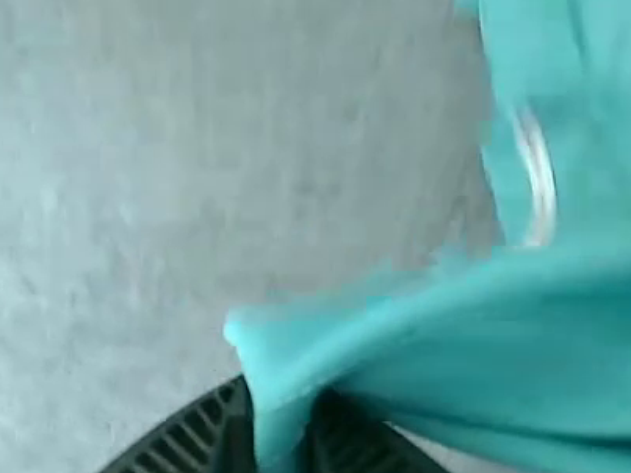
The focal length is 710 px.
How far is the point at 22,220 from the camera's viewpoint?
37.8 centimetres

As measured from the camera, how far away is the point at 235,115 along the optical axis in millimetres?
356

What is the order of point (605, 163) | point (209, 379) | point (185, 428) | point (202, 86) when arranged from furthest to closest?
1. point (202, 86)
2. point (209, 379)
3. point (605, 163)
4. point (185, 428)

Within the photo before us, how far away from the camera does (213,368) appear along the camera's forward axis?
330 millimetres

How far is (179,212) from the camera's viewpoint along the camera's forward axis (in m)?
0.353

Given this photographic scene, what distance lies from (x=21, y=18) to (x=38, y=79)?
4.2cm

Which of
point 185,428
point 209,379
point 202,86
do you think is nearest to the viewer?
point 185,428

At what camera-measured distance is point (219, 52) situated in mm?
366

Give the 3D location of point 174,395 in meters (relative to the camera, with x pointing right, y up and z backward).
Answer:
(-0.067, -0.075, -0.332)

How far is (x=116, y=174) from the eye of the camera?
36.8 cm

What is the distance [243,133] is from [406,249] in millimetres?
102

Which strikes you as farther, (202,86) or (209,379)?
(202,86)

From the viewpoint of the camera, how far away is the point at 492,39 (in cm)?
30.0

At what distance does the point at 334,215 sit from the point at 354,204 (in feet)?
0.035

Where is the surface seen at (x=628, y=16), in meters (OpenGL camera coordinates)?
(0.122, 0.085, -0.281)

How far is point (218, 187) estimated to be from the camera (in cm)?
35.0

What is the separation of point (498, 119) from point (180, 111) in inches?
6.31

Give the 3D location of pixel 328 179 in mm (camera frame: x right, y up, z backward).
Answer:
(6, 27, -334)

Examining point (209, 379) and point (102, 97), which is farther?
point (102, 97)

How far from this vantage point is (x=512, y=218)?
0.281 metres

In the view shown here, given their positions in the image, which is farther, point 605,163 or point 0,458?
point 0,458

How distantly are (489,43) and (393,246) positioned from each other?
95mm

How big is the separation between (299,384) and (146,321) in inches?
9.44
